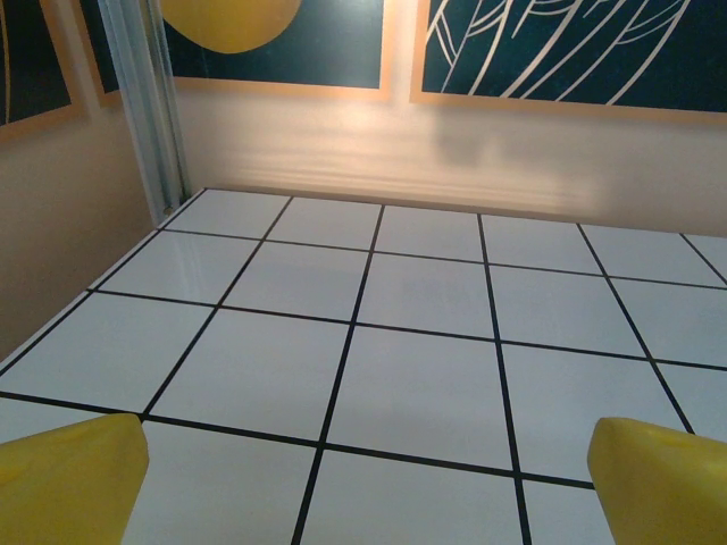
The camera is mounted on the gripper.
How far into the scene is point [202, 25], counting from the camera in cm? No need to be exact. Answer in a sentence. The range from the camera to point [202, 25] is 43 centimetres.
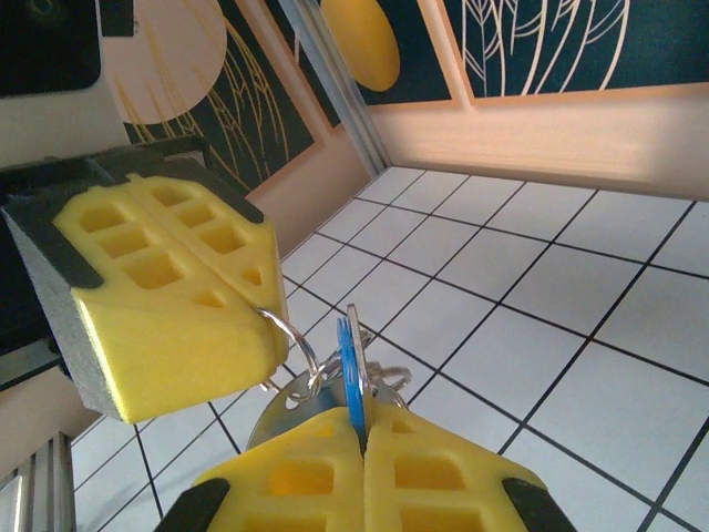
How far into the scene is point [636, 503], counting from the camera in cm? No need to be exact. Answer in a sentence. The range from the camera to point [636, 503] is 28 centimetres.
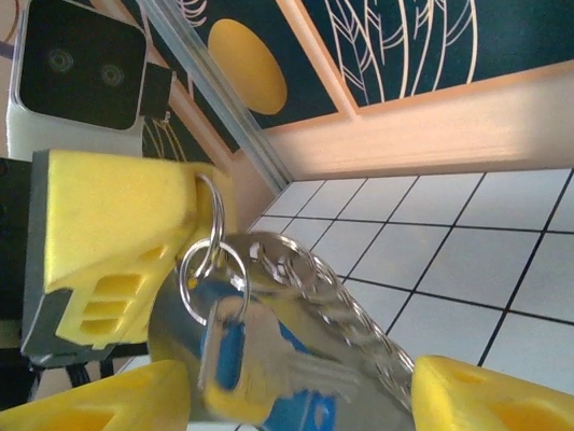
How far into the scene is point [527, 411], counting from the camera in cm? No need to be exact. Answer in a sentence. The range from the camera to point [527, 411] is 7 centimetres.
